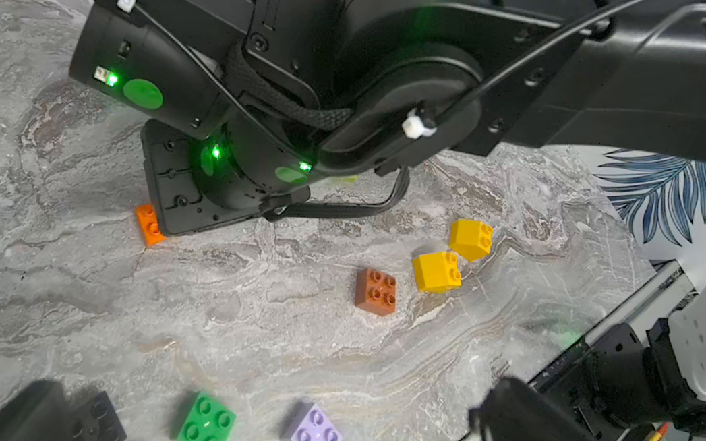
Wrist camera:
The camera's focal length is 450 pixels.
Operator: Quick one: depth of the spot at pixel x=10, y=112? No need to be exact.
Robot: It's 321 mm away.
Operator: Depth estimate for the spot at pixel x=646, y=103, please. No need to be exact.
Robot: It's roughly 170 mm from the lens.
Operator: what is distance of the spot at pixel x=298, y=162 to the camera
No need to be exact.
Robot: Depth: 189 mm.
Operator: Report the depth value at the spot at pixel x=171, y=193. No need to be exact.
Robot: Close to 255 mm.
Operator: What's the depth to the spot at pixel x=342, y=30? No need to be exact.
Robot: Looks like 154 mm.
